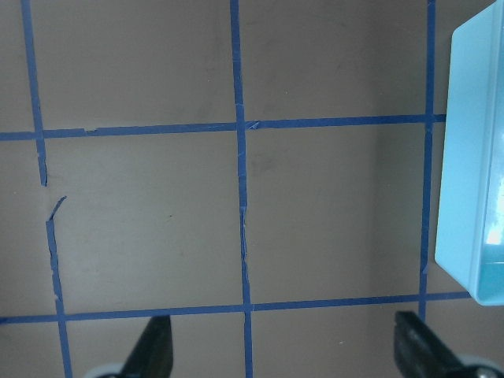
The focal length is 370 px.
Question: if the hand moves 5.5 in straight ahead, does it still fall short of the bin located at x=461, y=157
Reply YES or NO.
Answer: YES

Question: lateral delta fingertips to the bin
Round it. Use a full sentence.
Answer: The left/right gap between the gripper fingers and the bin measures 9 in right.

